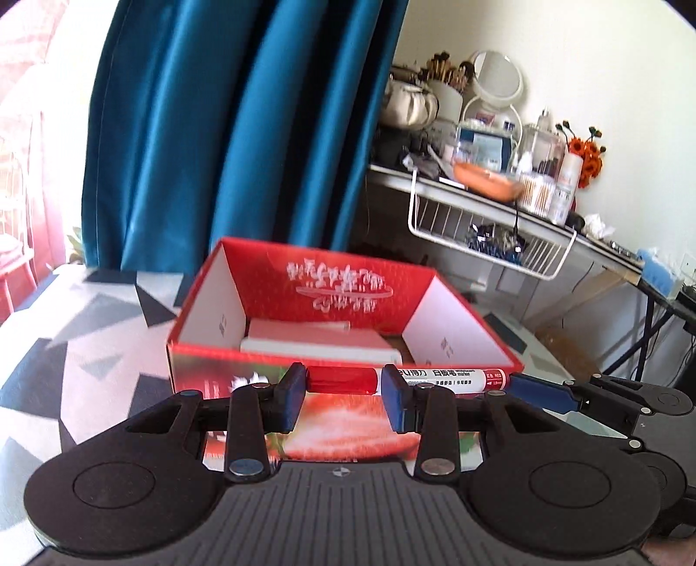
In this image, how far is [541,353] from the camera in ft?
1.868

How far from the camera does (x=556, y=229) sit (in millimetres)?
534

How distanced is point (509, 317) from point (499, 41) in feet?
3.087

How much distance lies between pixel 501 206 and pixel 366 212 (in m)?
0.525

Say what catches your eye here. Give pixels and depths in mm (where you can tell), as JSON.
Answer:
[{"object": "open-topped red strawberry box", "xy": [331, 296], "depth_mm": 443}, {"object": "red whiteboard marker", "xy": [444, 375]}, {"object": "worktop", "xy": [65, 348], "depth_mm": 298}]

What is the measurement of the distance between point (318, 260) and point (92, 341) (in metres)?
0.326

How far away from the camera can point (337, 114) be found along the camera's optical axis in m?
0.469

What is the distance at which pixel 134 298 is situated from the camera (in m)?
0.440

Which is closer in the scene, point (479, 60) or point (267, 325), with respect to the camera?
point (267, 325)

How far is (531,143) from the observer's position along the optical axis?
801mm

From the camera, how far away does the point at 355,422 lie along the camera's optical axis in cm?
25.1

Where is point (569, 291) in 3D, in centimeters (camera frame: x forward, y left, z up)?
(105.2, -89.2, 1.2)

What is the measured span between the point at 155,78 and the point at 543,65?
119.8 cm

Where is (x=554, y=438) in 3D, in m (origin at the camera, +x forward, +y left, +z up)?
(0.061, -0.052, -0.035)

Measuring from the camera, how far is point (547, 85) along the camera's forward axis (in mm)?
802

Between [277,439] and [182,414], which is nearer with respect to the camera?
[182,414]

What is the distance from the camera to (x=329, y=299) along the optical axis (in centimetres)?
44.4
